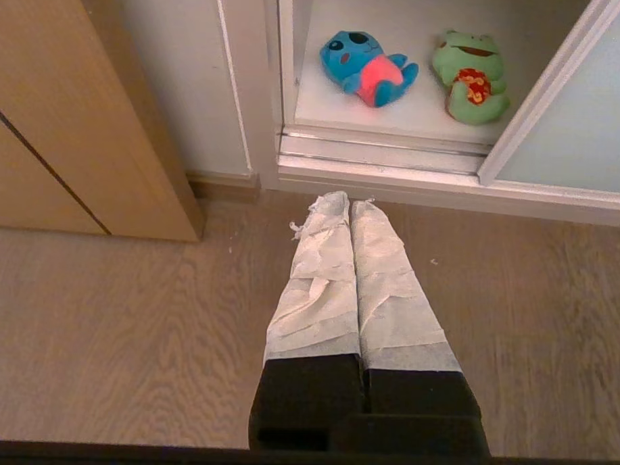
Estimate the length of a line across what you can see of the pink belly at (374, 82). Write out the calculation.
True span ≈ 8.3 cm
Opposite edges: (360, 97), (394, 64)
Span in the image = √((394 − 360)² + (97 − 64)²) = 47 px
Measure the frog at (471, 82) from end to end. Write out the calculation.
True span ≈ 17.8 cm
Opposite edges: (459, 32), (482, 124)
Span in the image = √((482 − 459)² + (124 − 32)²) = 95 px
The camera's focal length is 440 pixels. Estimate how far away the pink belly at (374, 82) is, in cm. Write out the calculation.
Distance from the camera = focal length × true span ÷ span in the image = 440 × 8.3 ÷ 47 = 77.7 cm
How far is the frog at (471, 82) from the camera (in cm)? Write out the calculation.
Distance from the camera = focal length × true span ÷ span in the image = 440 × 17.8 ÷ 95 = 82.4 cm
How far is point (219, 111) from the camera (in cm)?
63.6
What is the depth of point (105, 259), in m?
0.787
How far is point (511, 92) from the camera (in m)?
0.854
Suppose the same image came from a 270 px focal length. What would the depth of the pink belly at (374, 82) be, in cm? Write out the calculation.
Distance from the camera = focal length × true span ÷ span in the image = 270 × 8.3 ÷ 47 = 47.7 cm
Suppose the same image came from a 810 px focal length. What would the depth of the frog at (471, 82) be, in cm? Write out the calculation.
Distance from the camera = focal length × true span ÷ span in the image = 810 × 17.8 ÷ 95 = 151.8 cm
